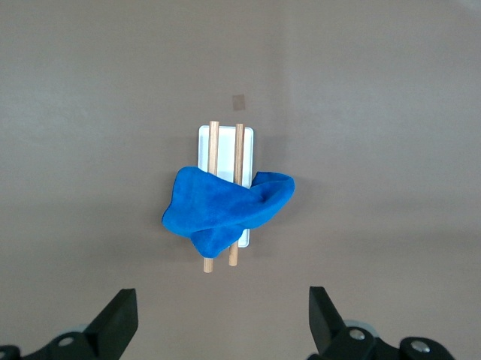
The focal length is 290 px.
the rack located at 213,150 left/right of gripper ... left
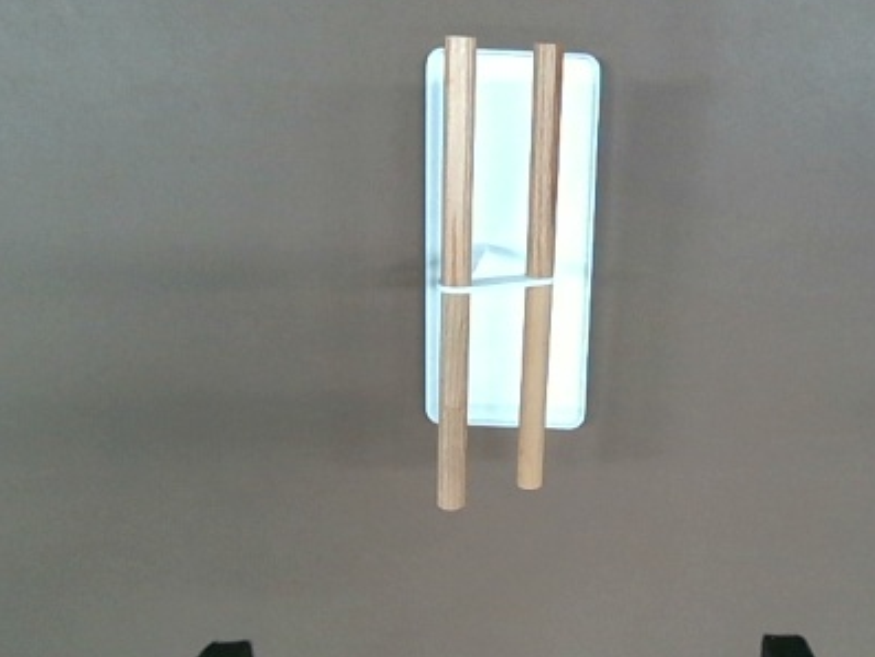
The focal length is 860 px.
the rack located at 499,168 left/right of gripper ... left
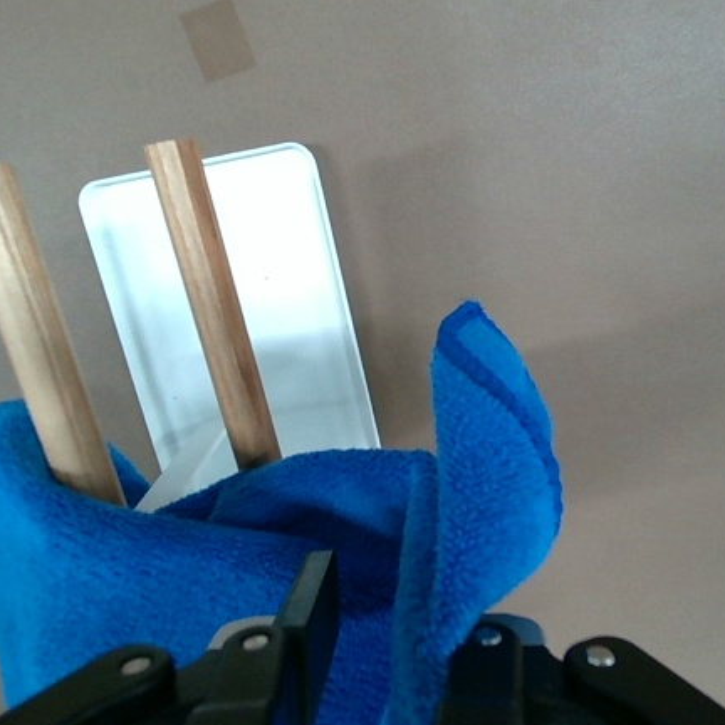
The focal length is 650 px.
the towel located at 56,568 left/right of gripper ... left
